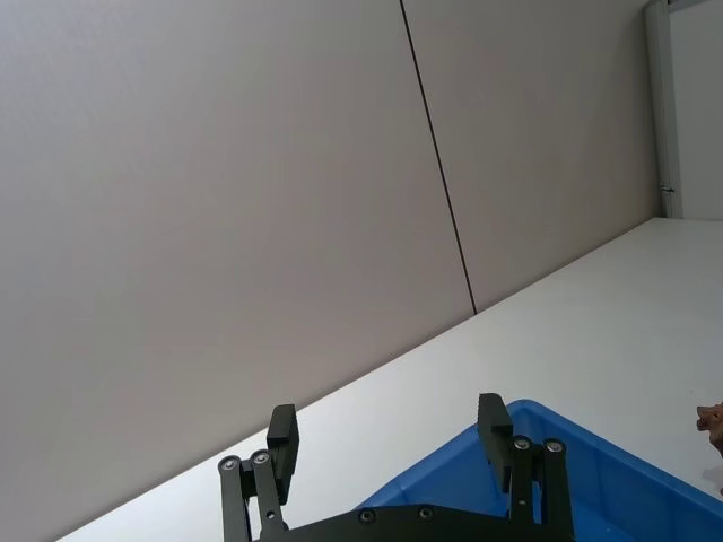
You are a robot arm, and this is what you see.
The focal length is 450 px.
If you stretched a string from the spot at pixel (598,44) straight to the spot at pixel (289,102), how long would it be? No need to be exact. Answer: roughly 49 centimetres
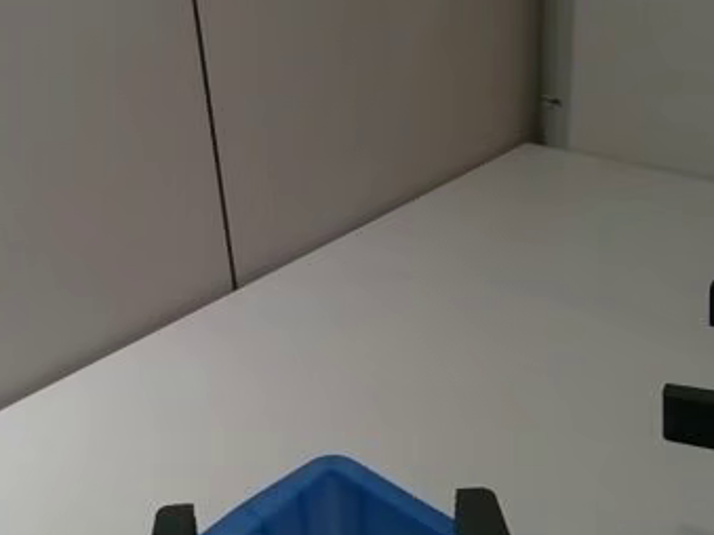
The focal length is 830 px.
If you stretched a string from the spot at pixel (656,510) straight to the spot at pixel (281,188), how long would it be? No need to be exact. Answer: roughly 36 centimetres
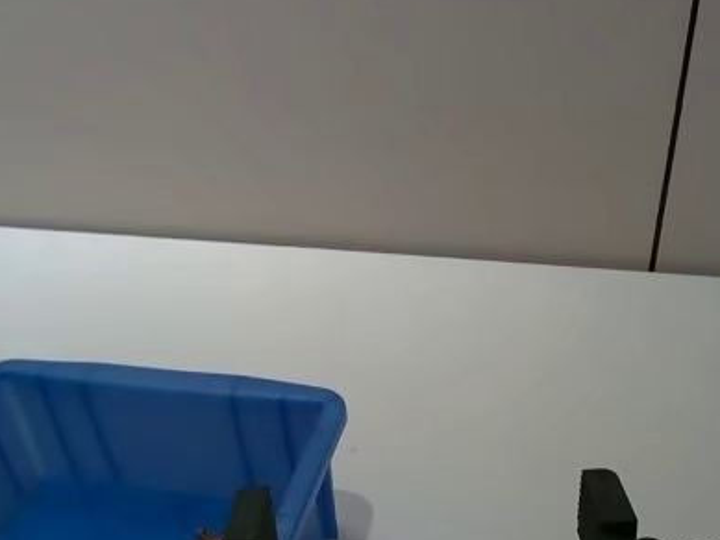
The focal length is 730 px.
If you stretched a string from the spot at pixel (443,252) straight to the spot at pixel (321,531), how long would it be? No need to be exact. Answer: roughly 28 centimetres
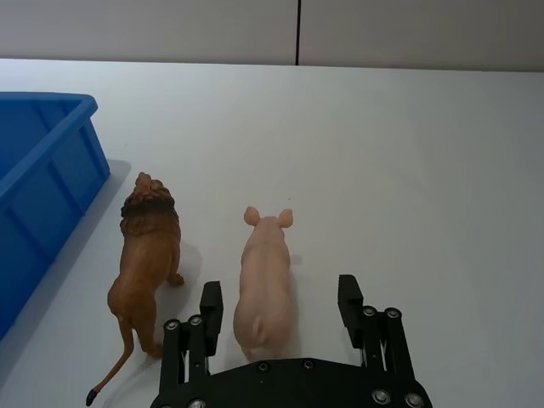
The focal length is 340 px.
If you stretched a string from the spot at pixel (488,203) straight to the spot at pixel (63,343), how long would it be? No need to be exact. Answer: roughly 34 centimetres
